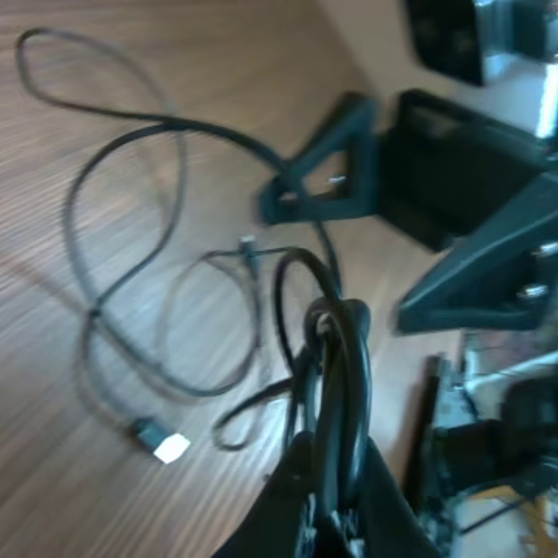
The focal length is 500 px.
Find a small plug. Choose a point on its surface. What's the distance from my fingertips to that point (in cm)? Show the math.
Where the fingertips would meet: at (332, 458), depth: about 9.5 cm
Small plug: at (161, 442), depth: about 30.7 cm
Ahead = object depth - fingertip depth = 30.7 - 9.5 = 21.2 cm
Right of the fingertips: about -10.6 cm
Down from the fingertips: about 6.5 cm
Straight-line distance = sqrt(ahead^2 + right^2 + down^2) = sqrt(21.2^2 + (-10.6)^2 + 6.5^2) = 24.6 cm
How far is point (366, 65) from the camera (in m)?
0.840
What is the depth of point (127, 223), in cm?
34.9
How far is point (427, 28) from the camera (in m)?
0.198
